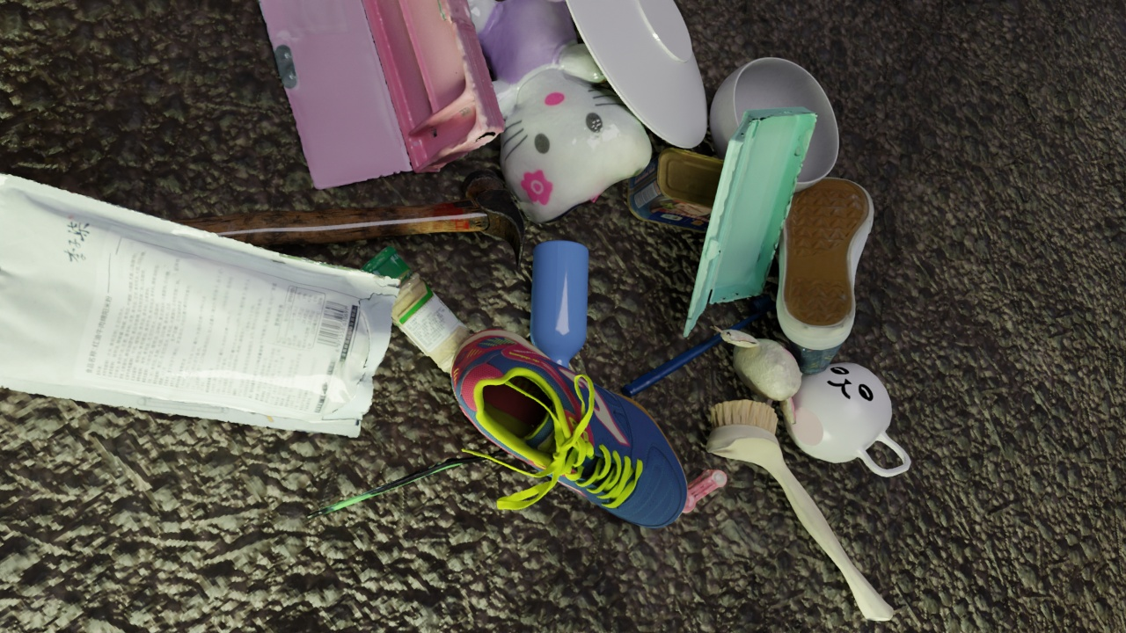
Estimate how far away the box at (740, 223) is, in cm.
70.2
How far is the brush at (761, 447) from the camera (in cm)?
74.1
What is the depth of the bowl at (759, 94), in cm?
79.4
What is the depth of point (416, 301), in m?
0.621
